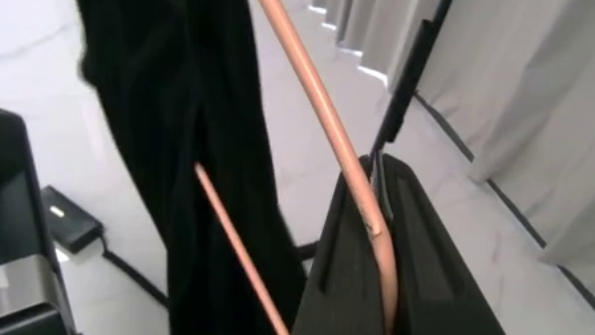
Input: How far would I have to move to get from the surface at [73, 63] to the surface at [566, 128] in a straight line?
(A) 174 cm
(B) 365 cm
Output: A
Input: The surface at [433, 113] is how far from the camera?
(A) 123 cm
(B) 181 cm
Output: B
Input: How much distance separates the camera from the surface at [484, 72]?
(A) 156 cm
(B) 301 cm
Output: A
Input: What distance is the surface at [566, 128] from the camera at?
(A) 59 cm
(B) 285 cm
(C) 130 cm
Output: C
Input: How much extra depth does the surface at [73, 63] have over the surface at [514, 233]?
(A) 43 cm
(B) 150 cm
(C) 80 cm
(D) 23 cm
Output: D
Input: Which is closer to where the photo was taken from, the surface at [591, 1] or the surface at [585, 286]?
(A) the surface at [585, 286]
(B) the surface at [591, 1]
Output: B
